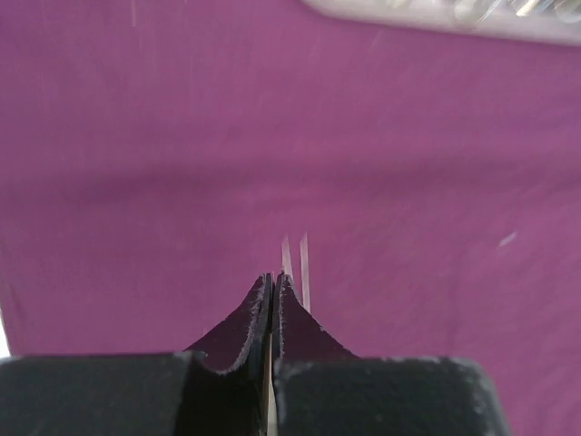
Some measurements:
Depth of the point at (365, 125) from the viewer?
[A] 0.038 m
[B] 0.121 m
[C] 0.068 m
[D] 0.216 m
[D]
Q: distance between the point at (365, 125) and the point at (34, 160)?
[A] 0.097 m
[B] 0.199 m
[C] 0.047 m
[B]
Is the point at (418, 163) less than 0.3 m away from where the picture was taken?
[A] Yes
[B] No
[A]
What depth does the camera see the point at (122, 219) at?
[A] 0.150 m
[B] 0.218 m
[B]
